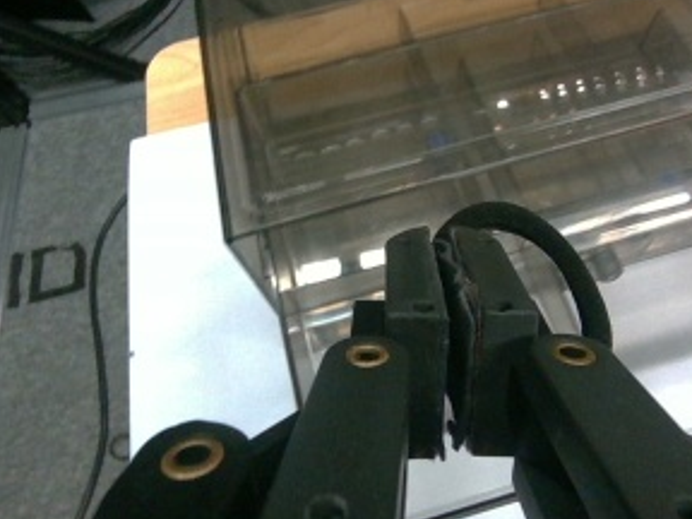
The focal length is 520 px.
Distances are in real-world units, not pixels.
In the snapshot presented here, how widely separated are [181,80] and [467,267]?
11.73 inches

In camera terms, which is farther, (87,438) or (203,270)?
(87,438)

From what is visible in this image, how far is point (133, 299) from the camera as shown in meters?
0.256

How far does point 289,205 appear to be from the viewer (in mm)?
142

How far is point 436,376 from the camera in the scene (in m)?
0.081

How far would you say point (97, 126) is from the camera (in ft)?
3.789

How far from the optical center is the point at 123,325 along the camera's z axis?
93.7 cm

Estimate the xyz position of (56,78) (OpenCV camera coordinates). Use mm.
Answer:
(-656, -414, 1229)

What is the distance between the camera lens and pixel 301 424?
0.204ft

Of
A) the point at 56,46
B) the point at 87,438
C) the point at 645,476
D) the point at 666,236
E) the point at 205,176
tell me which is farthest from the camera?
the point at 56,46

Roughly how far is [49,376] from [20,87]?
0.686 metres

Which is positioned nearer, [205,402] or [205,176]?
[205,402]

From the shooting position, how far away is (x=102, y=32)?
3.905ft

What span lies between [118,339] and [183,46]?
697 mm

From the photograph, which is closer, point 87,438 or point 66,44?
point 87,438

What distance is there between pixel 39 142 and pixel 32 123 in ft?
0.207

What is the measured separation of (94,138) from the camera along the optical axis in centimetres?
114.3

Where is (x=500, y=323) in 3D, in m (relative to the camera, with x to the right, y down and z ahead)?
(0.024, 0.010, 0.077)

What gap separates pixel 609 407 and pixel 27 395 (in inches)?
41.07

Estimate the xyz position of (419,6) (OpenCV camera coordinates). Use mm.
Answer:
(33, -113, 228)

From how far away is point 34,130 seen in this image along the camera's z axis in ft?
3.857

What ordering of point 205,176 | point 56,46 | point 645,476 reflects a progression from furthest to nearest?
point 56,46
point 205,176
point 645,476

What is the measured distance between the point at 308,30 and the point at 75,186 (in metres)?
1.018
